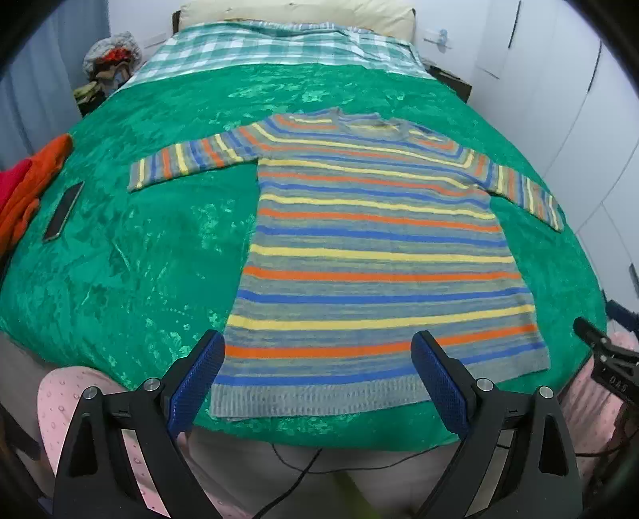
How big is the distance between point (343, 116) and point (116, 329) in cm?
52.3

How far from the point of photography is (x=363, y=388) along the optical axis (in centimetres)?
18.9

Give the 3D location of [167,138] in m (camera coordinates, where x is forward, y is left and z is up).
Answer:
(0.388, 0.302, 0.261)

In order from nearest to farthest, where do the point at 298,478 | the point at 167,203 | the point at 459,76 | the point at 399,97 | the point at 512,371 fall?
1. the point at 512,371
2. the point at 167,203
3. the point at 298,478
4. the point at 399,97
5. the point at 459,76

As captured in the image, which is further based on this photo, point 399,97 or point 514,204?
point 399,97

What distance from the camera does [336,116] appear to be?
1.438ft

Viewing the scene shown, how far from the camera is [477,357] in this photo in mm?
204

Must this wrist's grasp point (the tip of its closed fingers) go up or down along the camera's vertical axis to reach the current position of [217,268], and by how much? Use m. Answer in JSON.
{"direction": "up", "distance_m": 0.033}

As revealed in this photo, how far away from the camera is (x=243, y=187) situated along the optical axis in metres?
0.310

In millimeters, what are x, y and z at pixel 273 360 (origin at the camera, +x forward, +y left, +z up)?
(197, 36, -79)

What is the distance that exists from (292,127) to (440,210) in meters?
0.301

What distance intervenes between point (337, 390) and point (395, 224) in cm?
20.2

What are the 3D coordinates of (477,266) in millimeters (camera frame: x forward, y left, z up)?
(267, -205, 0)

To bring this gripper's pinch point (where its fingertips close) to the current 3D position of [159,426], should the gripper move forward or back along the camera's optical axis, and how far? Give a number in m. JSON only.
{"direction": "back", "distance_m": 0.081}

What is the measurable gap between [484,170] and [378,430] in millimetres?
497

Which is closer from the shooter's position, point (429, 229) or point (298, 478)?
point (429, 229)

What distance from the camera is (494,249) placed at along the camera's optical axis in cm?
28.6

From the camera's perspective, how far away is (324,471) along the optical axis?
48.7 cm

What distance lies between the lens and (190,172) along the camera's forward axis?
1.060ft

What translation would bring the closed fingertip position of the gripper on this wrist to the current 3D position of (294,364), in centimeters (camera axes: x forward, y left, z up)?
(6.6, 1.8, -4.7)

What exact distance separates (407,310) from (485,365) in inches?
4.35

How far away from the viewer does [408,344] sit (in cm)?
21.1

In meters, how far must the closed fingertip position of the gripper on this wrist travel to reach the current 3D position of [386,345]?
0.109

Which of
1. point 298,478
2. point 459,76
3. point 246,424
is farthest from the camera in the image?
point 459,76

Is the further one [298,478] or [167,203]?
[298,478]

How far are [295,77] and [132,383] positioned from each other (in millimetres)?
893

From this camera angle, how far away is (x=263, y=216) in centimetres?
27.9
